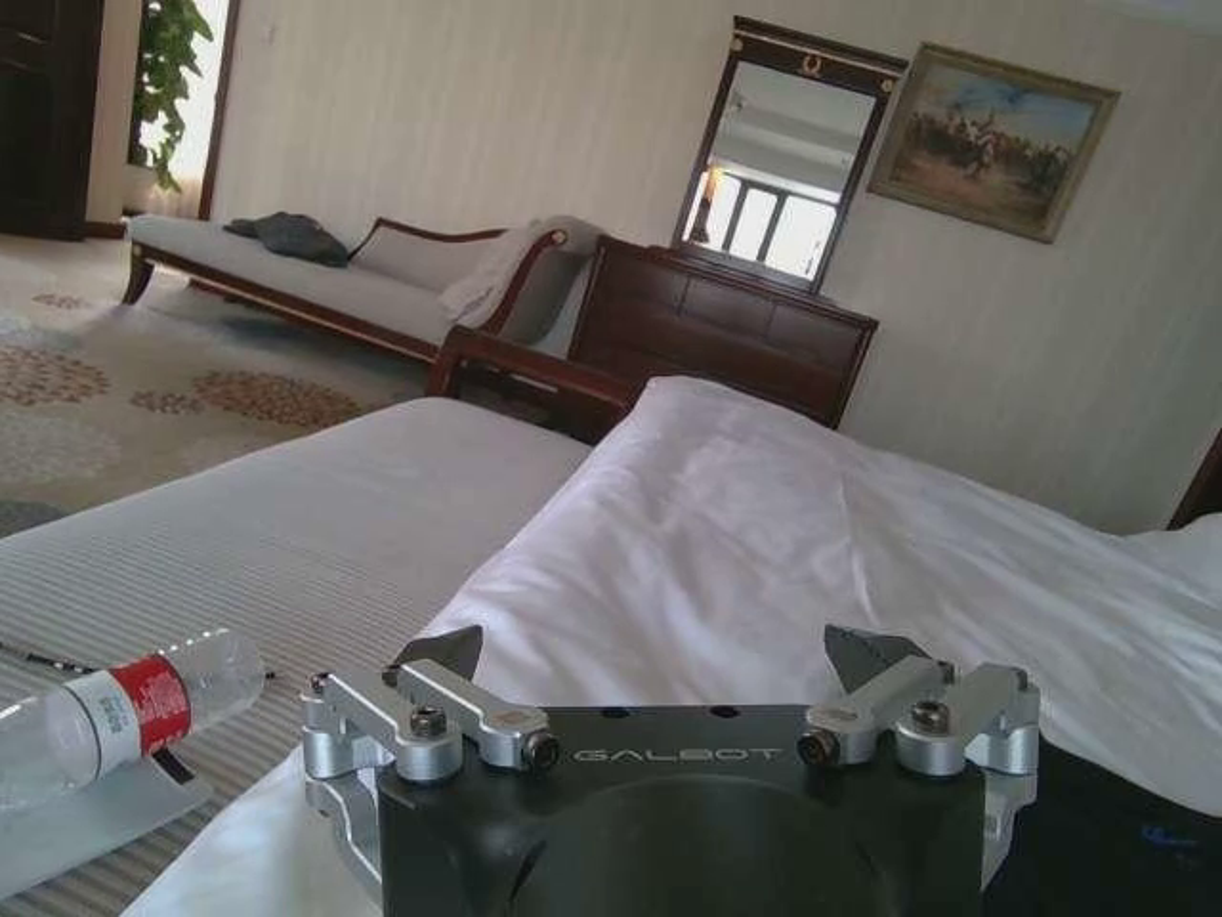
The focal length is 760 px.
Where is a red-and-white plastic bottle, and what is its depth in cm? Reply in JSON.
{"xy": [65, 736], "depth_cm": 45.5}
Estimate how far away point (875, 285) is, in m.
3.303
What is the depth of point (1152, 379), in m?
3.176
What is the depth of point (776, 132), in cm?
320.4
